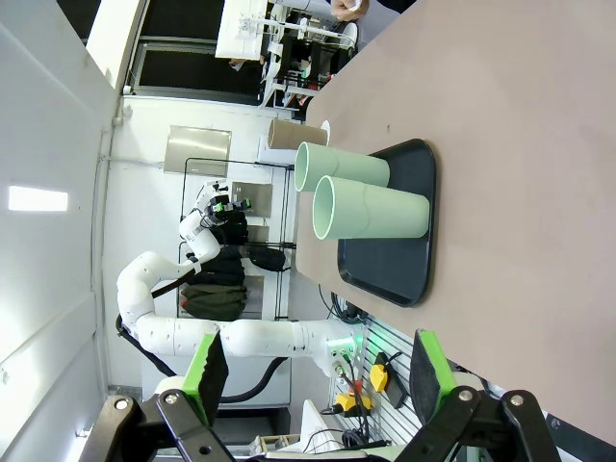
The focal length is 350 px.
Camera-wise, the spot at (101, 258) or the spot at (579, 62), which is closer? -> the spot at (579, 62)
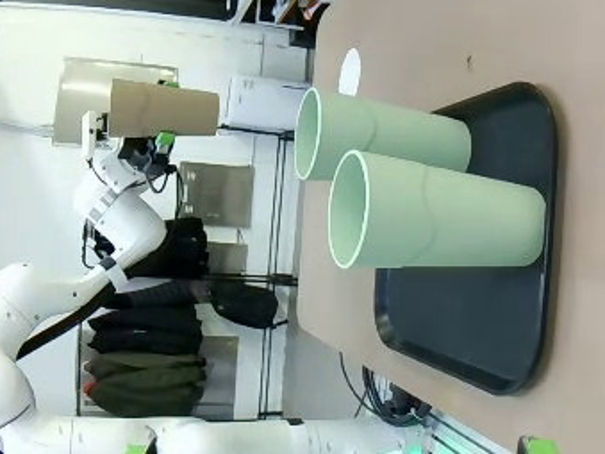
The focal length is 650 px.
Camera-wise, the spot at (523, 195) or the spot at (245, 286), which is closer? -> the spot at (523, 195)
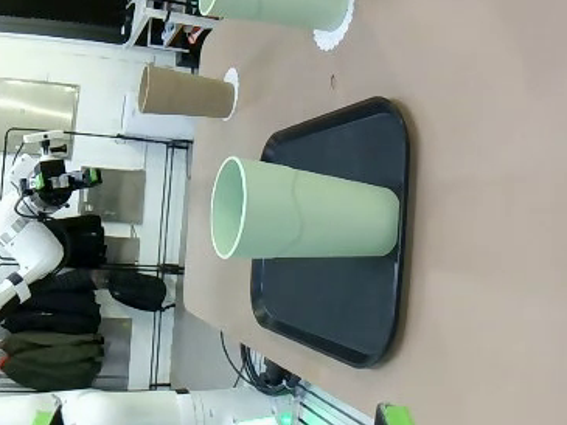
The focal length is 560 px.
Camera-wise, the spot at (448, 272) or the spot at (174, 262), which is closer? -> the spot at (448, 272)
